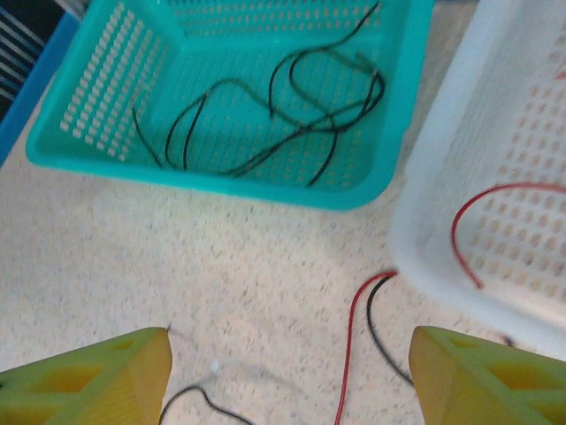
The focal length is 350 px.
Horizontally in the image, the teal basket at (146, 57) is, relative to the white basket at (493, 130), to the left.
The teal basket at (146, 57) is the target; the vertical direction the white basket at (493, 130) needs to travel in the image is up.
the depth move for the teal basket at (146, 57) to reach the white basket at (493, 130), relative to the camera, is closer
